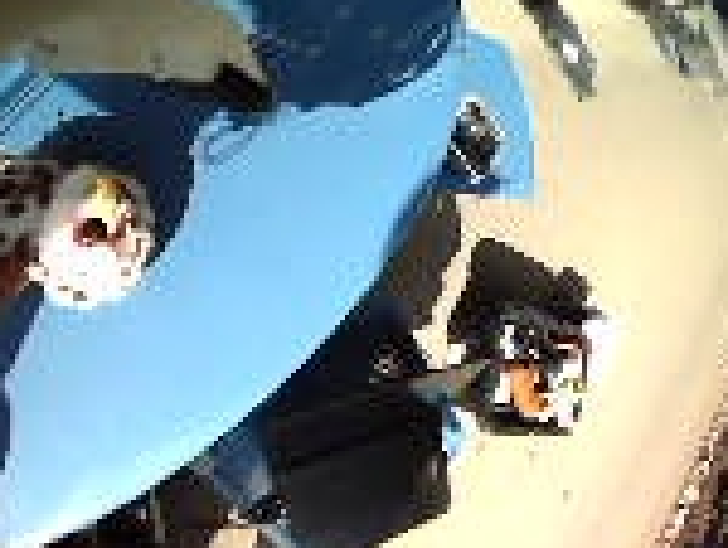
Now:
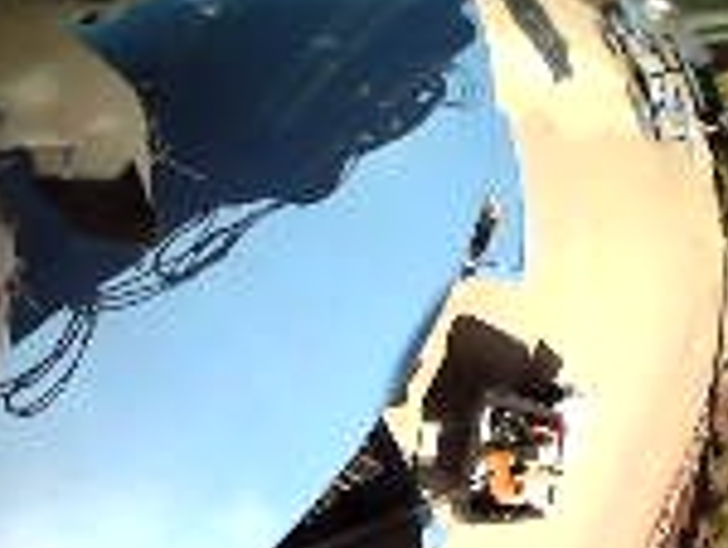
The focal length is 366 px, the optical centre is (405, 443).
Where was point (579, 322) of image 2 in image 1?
[606, 249]
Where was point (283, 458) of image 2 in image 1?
[306, 294]
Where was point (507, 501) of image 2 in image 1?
[531, 416]
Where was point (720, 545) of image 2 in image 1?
out of view
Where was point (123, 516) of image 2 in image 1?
[190, 330]
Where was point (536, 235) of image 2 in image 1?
[557, 162]
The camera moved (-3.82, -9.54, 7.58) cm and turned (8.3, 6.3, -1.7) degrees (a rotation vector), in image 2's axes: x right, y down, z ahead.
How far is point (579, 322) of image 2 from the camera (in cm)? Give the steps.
In image 1: (606, 249)
Lens distortion: too large to triangulate
Depth by eye ≈ 191.0 cm
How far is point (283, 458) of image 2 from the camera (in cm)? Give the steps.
In image 1: (306, 294)
Lens distortion: too large to triangulate
Depth by eye ≈ 21.8 cm
